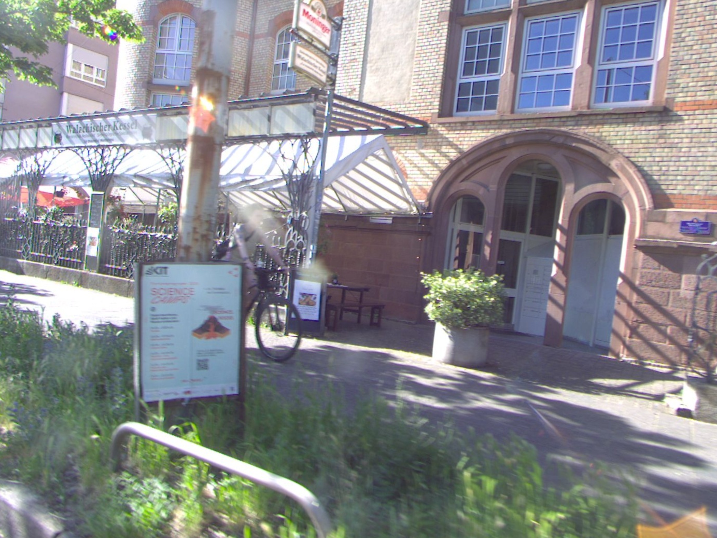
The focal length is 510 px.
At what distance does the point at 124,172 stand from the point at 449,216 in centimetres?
729

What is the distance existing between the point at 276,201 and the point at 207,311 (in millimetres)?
10364

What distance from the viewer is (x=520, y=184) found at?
45.5 ft

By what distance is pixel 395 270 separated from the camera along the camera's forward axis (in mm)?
11649

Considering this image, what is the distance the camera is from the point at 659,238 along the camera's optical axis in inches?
349

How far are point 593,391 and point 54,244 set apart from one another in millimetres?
12222

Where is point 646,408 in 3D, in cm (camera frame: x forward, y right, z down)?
(545, 314, 146)

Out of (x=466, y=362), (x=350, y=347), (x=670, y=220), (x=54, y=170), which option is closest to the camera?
(x=466, y=362)

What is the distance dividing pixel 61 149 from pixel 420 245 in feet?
28.7

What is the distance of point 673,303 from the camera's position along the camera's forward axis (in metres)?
8.65

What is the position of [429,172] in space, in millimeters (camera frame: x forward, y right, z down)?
(11420, 1589, -2069)

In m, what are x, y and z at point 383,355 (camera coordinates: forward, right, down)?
(6.96, 0.35, 1.13)

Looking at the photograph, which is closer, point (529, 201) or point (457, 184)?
point (457, 184)

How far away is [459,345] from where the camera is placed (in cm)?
666

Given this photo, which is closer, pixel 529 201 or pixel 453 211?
pixel 453 211

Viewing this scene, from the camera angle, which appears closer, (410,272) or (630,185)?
(630,185)

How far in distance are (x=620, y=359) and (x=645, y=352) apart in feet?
1.41

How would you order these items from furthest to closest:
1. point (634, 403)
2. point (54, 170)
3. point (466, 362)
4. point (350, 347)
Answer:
point (54, 170)
point (350, 347)
point (466, 362)
point (634, 403)

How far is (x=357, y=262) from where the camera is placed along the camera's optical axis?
12221 mm

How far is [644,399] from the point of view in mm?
5858

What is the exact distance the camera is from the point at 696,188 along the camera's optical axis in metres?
8.64

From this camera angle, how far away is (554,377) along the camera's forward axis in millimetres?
6712

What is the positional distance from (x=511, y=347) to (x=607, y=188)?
3415 mm
